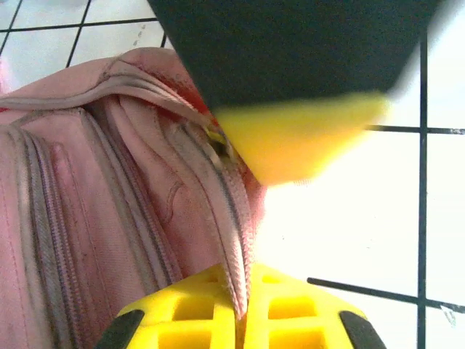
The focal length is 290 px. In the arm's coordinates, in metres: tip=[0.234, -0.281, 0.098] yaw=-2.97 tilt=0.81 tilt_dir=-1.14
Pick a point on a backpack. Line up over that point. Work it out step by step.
Backpack: pixel (128, 194)
Spot straight below the gripper: (271, 275)
Gap right in the image ≈ -0.058 m
Gap up in the image ≈ 0.038 m
Image right, in the arm's axes = (cos(yaw), sin(yaw)) = (cos(-2.97), sin(-2.97)) = (-0.985, -0.171)
Image up, in the arm's axes = (-sin(yaw), cos(yaw)) = (0.171, -0.985)
Move = gap right × image right + gap up × image up = -0.058 × (-0.985, -0.171) + 0.038 × (0.171, -0.985) = (0.064, -0.028) m
Goal = tip + move = (0.234, -0.281) + (0.064, -0.028) = (0.298, -0.309) m
Length of the move = √(0.064² + (-0.028)²) = 0.070 m
Lined up before moving (within 0.02 m)? 0.070 ≥ 0.02, so no
